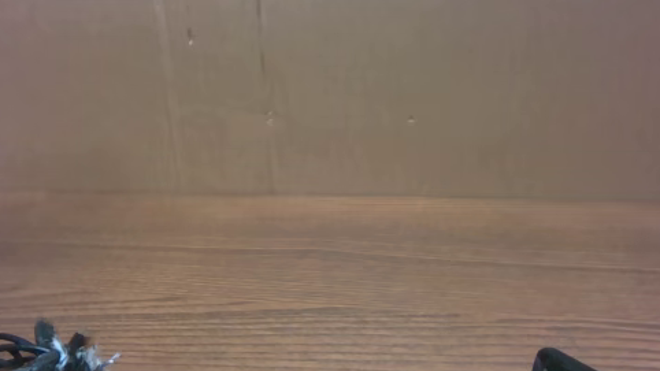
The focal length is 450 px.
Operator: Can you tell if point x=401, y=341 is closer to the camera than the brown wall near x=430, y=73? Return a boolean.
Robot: True
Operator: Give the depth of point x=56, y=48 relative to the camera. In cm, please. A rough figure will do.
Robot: About 63 centimeters
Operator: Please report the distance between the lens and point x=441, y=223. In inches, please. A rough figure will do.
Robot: About 22 inches
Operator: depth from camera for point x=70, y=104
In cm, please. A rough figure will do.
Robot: About 65 centimeters
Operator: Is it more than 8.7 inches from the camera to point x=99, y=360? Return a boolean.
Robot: True
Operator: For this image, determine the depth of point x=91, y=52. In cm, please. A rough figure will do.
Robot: About 62 centimeters
